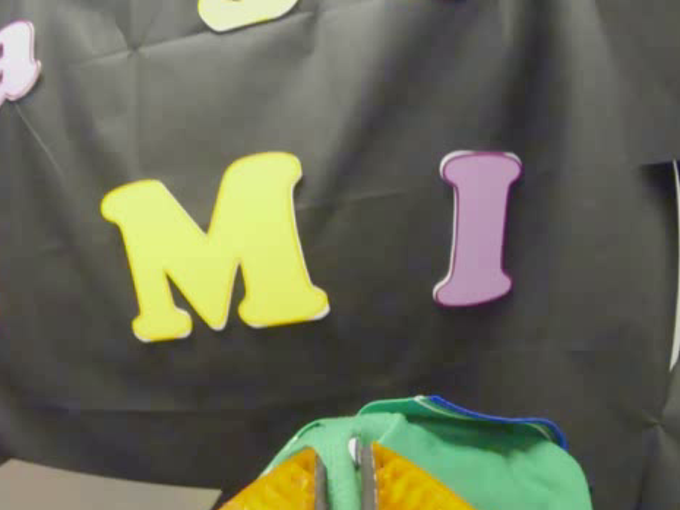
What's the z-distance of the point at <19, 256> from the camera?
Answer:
76.7 centimetres
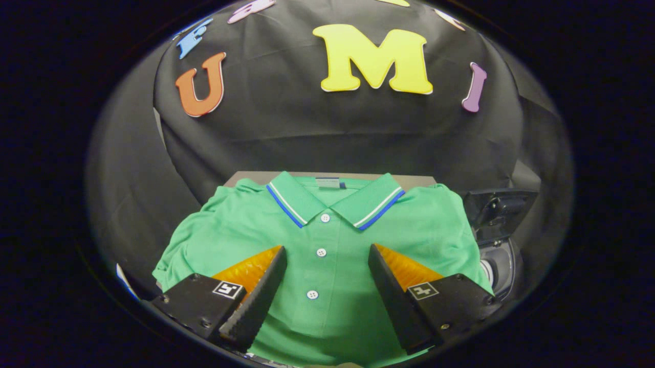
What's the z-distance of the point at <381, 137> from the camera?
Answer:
53.8 centimetres
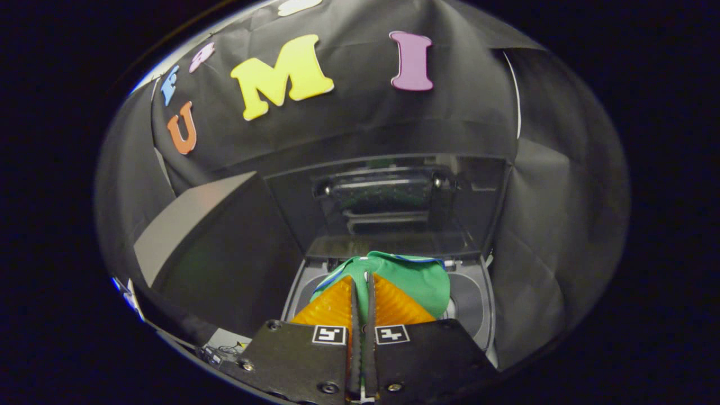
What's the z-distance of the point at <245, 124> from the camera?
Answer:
49.4 centimetres
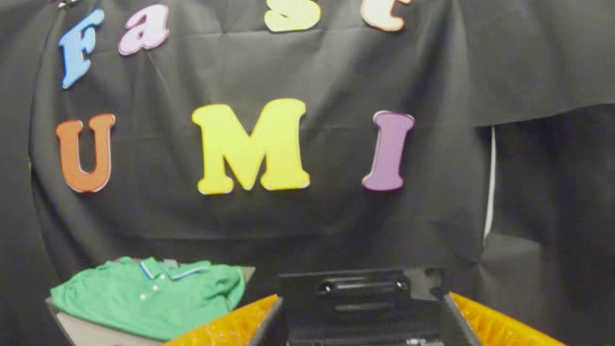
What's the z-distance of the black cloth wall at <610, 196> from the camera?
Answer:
42.2 centimetres
